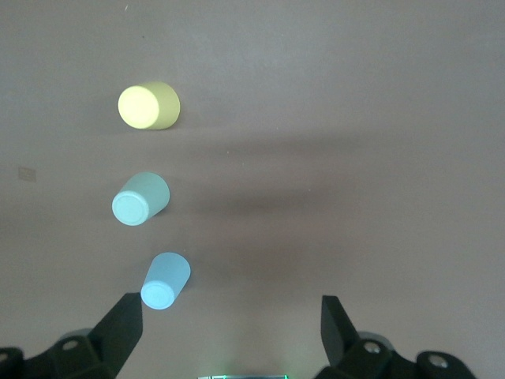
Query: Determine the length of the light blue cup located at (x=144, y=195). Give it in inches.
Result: about 3.9 inches
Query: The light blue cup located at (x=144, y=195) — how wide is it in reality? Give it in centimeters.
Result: about 6.6 centimeters
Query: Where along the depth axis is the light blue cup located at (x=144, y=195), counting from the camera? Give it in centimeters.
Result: about 45.9 centimeters
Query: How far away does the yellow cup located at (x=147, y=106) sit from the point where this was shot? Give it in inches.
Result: about 16.2 inches
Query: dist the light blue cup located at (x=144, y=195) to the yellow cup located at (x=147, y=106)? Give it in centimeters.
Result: about 13.2 centimeters
